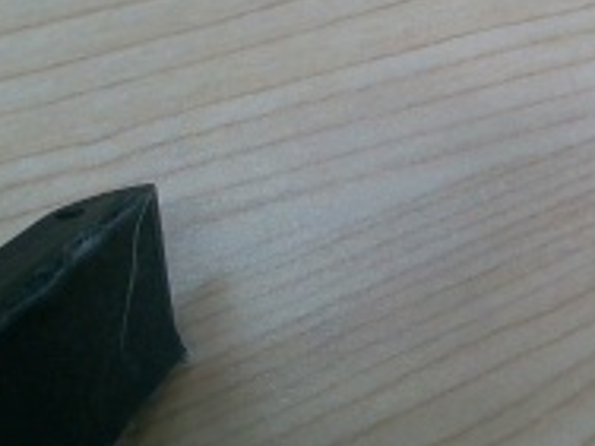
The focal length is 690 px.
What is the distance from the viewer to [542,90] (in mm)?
109

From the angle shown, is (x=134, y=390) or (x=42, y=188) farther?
(x=42, y=188)

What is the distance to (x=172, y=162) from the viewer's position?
117 millimetres

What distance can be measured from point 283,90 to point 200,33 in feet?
0.064

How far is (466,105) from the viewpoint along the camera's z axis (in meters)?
0.111

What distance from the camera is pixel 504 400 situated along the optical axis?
0.307 feet

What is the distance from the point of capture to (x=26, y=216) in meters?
0.118

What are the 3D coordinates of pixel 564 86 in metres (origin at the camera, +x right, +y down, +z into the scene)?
(0.045, -0.023, 0.109)

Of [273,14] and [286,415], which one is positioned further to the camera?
[273,14]

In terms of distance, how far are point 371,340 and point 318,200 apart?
24mm

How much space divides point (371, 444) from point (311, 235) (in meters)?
0.032

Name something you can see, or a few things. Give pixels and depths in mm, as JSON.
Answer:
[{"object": "pale wood-grain table", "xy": [482, 52], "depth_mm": 114}]

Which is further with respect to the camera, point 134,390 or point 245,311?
point 245,311

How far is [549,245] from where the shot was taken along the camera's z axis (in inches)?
3.93

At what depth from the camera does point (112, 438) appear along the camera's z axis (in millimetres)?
82

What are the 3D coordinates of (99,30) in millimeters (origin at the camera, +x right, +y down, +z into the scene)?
(-34, -34, 129)

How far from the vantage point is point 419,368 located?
9.7 centimetres

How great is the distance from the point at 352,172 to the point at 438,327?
0.028 m
